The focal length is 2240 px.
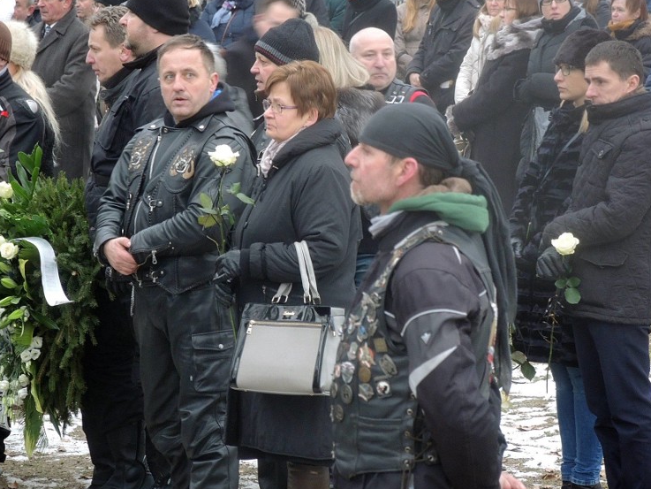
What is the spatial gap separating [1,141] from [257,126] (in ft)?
5.12

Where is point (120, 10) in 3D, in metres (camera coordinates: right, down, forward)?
(-1.04, -1.19, 11.34)

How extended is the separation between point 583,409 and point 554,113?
1.46 meters

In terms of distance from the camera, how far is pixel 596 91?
9681mm

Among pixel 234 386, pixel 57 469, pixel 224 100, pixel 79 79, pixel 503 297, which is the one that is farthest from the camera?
pixel 79 79

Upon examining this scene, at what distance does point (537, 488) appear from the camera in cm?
1107

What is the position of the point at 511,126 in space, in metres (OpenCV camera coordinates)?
(1.41, -0.89, 17.01)

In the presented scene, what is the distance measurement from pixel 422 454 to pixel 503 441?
51 centimetres

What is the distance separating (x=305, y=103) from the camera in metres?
8.91

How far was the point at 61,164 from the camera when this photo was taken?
56.2ft

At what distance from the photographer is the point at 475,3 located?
19573 mm

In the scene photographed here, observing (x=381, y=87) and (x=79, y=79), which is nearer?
(x=381, y=87)

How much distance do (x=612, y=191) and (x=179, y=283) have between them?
186 cm

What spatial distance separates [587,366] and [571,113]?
1371mm

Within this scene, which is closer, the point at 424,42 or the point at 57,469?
the point at 57,469

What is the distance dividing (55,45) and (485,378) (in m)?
12.0

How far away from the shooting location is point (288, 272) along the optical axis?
8.59 metres

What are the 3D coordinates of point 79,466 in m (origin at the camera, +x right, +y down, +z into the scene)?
(-1.33, 1.20, 12.15)

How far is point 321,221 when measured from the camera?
864 cm

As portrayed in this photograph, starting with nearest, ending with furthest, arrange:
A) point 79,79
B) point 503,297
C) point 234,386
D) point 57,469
1. point 503,297
2. point 234,386
3. point 57,469
4. point 79,79

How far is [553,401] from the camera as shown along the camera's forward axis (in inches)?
547

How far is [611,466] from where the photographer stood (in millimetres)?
9728

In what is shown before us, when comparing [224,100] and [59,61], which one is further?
[59,61]
